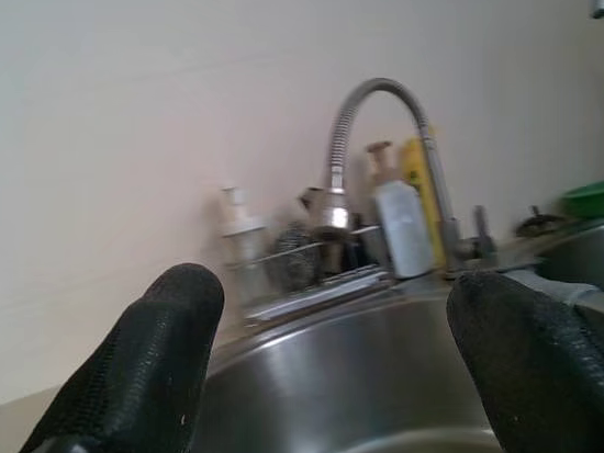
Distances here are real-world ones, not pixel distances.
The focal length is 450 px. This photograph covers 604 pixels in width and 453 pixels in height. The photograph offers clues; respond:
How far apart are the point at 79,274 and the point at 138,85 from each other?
0.832 ft

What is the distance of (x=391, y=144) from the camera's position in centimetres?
61.4

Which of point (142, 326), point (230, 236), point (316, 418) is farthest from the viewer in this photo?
point (230, 236)

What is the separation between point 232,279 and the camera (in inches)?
22.88

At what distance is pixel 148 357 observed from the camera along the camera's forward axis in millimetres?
64

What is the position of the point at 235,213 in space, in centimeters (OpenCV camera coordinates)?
(-8.3, -1.6, 56.3)

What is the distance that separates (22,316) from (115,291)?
10.9 centimetres

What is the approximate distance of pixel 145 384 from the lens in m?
0.060

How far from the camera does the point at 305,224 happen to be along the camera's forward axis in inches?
22.49

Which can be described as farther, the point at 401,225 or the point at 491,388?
the point at 401,225

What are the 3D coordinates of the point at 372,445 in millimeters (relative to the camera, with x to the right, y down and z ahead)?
(82, 253, 505)

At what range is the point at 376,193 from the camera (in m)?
0.609

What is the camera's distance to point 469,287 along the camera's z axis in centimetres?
9.6

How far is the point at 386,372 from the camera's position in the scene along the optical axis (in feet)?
1.713

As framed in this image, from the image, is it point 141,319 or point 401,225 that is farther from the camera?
point 401,225

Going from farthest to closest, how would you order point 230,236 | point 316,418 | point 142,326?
1. point 230,236
2. point 316,418
3. point 142,326

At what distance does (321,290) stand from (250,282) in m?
0.088

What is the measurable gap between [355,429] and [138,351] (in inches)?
19.92

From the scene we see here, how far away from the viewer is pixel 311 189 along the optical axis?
58.5 centimetres

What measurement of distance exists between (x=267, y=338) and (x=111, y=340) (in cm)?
45.9

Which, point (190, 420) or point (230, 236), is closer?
point (190, 420)

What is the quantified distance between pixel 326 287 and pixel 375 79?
0.253 m

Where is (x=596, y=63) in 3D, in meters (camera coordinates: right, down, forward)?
(0.562, -0.312, 0.844)
